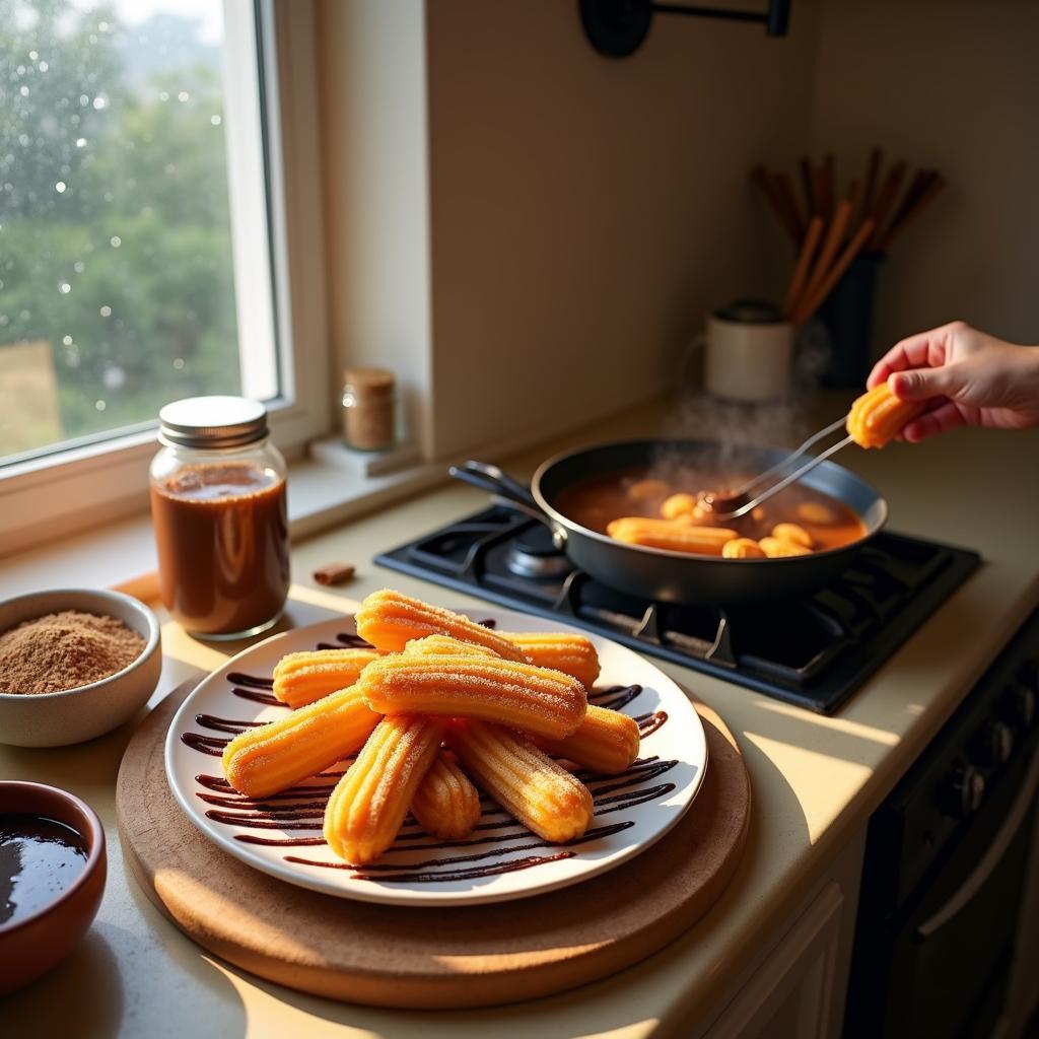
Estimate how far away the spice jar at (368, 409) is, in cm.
150.9
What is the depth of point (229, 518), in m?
1.07
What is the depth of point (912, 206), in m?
1.95
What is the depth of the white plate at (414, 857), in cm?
80.7
